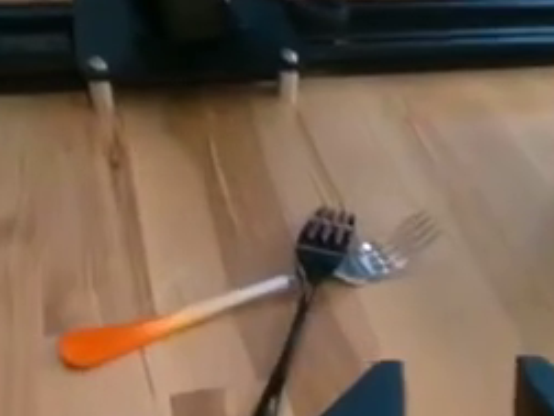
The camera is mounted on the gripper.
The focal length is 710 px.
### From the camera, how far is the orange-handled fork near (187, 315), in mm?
approximately 309mm

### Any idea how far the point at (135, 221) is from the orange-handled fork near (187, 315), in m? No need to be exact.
approximately 0.07m

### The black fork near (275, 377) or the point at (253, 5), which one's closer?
the black fork near (275, 377)

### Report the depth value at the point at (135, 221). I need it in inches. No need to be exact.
approximately 14in

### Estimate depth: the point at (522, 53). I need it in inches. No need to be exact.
approximately 19in

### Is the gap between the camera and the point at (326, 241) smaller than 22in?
yes

